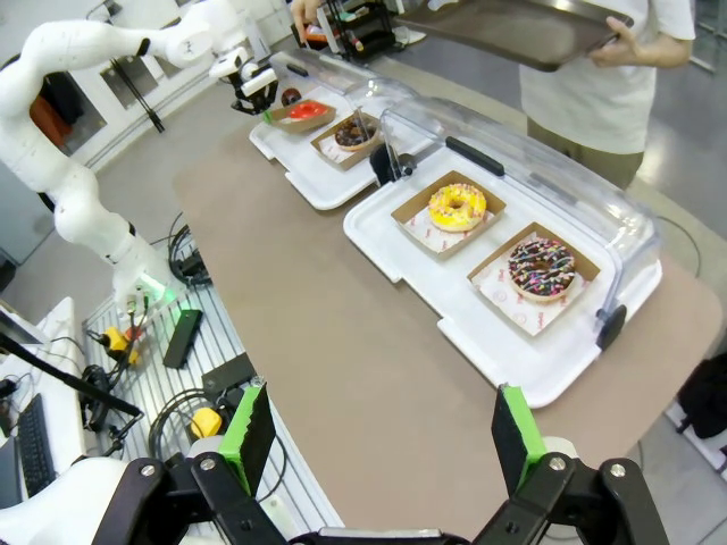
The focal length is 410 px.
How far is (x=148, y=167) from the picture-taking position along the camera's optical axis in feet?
10.166

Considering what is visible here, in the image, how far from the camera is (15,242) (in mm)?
3073

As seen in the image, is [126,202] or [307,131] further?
[126,202]

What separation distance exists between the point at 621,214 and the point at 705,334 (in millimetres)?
250

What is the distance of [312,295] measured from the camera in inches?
26.30

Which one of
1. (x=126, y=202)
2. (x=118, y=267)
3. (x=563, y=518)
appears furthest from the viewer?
(x=126, y=202)

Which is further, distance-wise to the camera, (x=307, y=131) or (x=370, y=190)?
(x=307, y=131)

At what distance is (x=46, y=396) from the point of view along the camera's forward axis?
0.843 m

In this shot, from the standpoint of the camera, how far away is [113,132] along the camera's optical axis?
11.351 feet

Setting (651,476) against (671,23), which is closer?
(671,23)

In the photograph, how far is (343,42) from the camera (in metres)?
2.925

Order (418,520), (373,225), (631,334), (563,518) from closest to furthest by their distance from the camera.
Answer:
(563,518), (418,520), (631,334), (373,225)

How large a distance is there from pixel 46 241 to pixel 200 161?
11.355ft

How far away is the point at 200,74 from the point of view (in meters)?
3.688

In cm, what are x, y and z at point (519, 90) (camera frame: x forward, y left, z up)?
(221.1, -95.0, 116.7)

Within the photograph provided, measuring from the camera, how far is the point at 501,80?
7.637 ft

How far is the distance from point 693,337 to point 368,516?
1.607 feet

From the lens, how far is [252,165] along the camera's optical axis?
957 mm

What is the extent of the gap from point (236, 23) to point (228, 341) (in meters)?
0.701

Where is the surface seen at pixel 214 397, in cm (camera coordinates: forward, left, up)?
(76.8, 30.2, -23.6)

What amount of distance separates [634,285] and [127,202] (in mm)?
3357

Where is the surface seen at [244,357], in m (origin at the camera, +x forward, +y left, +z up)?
(0.809, 0.245, -0.156)

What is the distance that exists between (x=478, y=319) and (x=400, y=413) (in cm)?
16.3
